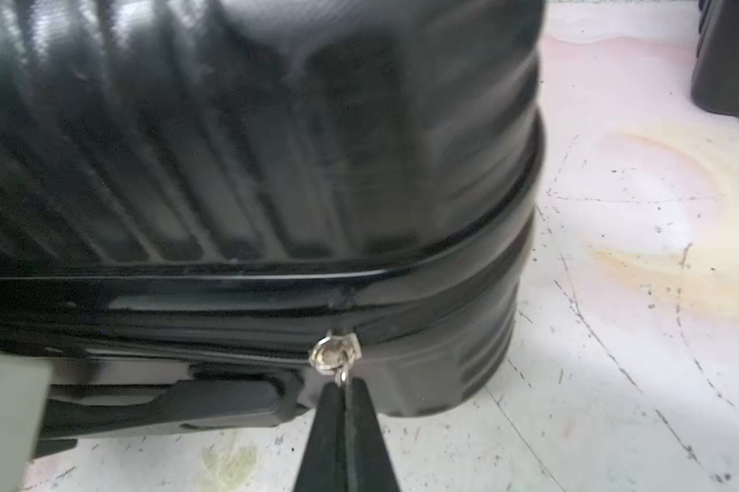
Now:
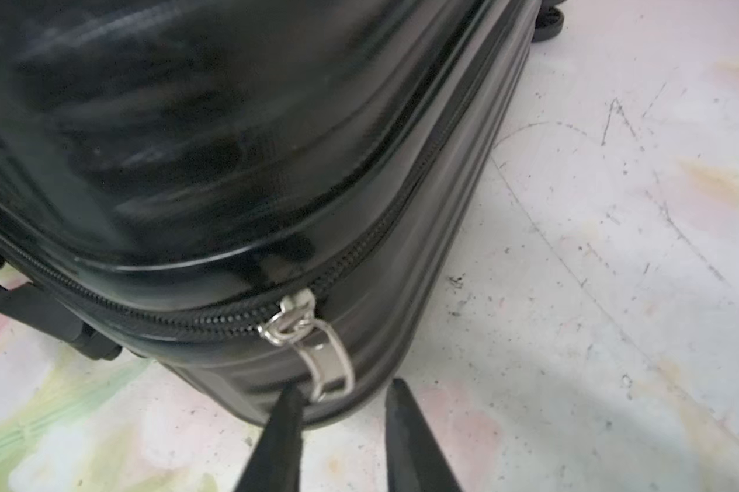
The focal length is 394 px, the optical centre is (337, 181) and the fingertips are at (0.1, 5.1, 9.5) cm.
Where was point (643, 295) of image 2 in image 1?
[559, 411]
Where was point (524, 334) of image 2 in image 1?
[441, 475]
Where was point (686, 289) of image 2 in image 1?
[600, 399]
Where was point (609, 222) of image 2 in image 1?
[521, 322]
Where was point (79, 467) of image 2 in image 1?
out of view
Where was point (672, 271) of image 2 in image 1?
[586, 378]
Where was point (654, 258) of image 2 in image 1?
[568, 363]
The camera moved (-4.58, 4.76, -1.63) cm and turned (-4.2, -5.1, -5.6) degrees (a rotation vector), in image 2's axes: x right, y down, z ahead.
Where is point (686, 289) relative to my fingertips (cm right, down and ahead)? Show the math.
Match in image 1: (600, 399)
Lens distortion: small
With the camera's turn undone = (600, 399) rotated by (4.2, 5.1, 5.6) degrees = (619, 401)
Disparity in y = 401 - 289 = 112 px
Pixels from centre = 401 - 181 = 220 px
Depth = (focal length * move down - pixels from centre * move ahead) / disparity = (394 * 4.76 - 220 * (-1.63)) / 112 = (1875.44 - (-358.6)) / 112 = 2234.04 / 112 = 19.9 cm
Right of the camera ~ 17.7 cm
Down from the camera ~ 5.1 cm
Offset = (right, down, depth) - fingertips = (17.7, 5.1, 19.9) - (0.1, 5.1, 9.5) = (17.6, 0.0, 10.4) cm
Would closing now pinch that exact spot? no
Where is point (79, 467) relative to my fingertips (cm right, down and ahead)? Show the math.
Match in image 1: out of view, so can't triangulate
Depth by eye ~ 22.6 cm
Right of the camera ~ -14.9 cm
Down from the camera ~ 15.4 cm
Offset = (right, down, depth) - fingertips = (-14.9, 15.4, 22.6) - (0.1, 5.1, 9.5) = (-15.0, 10.3, 13.1) cm
Would closing now pinch that exact spot? no
